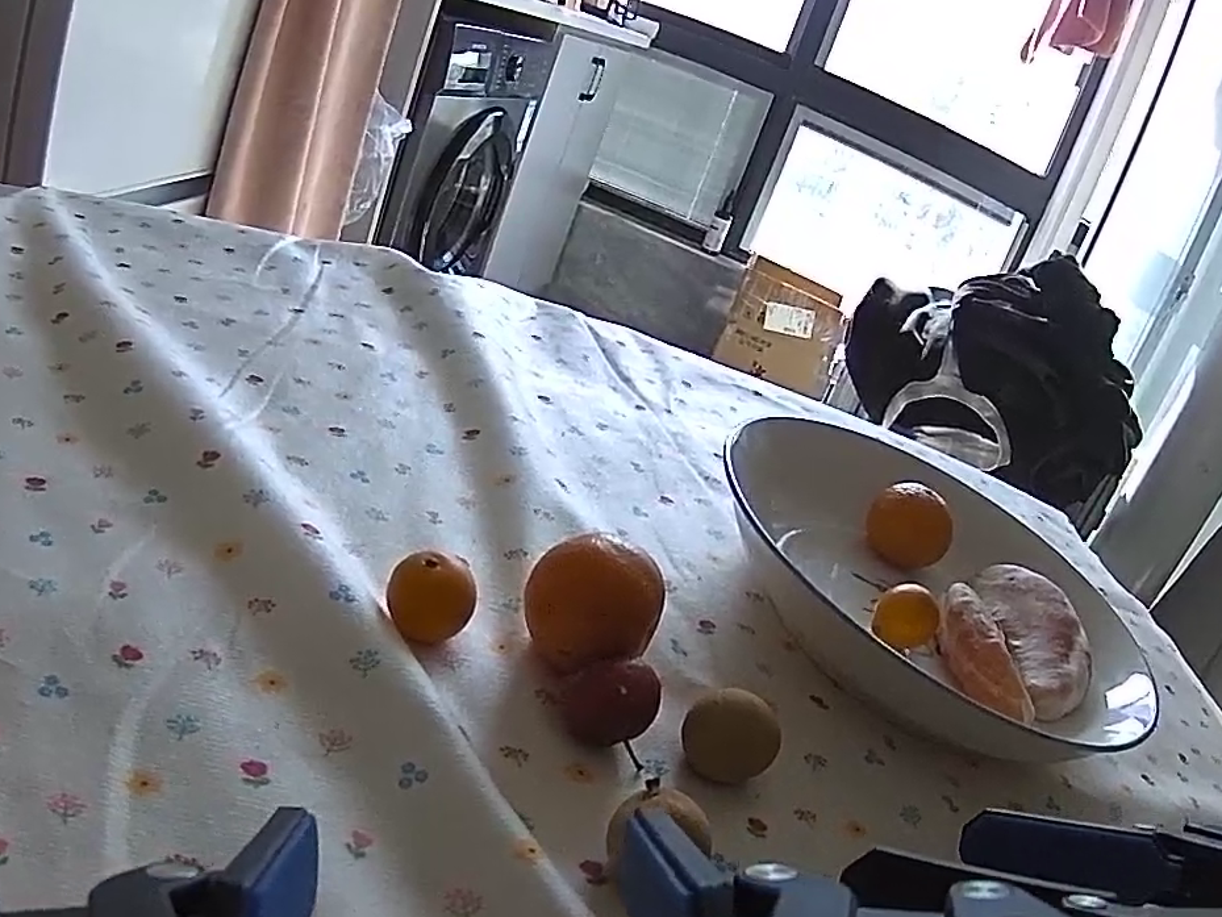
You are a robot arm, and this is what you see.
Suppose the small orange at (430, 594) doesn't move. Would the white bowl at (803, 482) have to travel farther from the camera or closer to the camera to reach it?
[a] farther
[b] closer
b
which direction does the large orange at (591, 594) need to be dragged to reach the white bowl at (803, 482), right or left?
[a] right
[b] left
a
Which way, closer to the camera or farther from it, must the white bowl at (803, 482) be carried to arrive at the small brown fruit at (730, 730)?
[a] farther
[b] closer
b
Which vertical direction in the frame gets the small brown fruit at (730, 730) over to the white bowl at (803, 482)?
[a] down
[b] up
b
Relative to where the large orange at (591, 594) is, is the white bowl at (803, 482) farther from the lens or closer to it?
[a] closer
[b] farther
b
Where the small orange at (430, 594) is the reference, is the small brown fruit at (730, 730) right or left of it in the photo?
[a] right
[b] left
a
